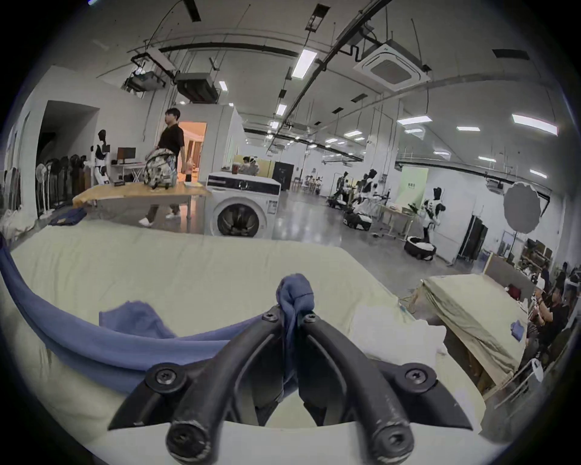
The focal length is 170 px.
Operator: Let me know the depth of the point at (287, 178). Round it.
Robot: 7.5m or so.
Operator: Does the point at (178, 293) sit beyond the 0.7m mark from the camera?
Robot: no
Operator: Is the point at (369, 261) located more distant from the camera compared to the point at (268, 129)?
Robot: no
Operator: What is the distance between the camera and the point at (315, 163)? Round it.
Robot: It's 7.4m away.
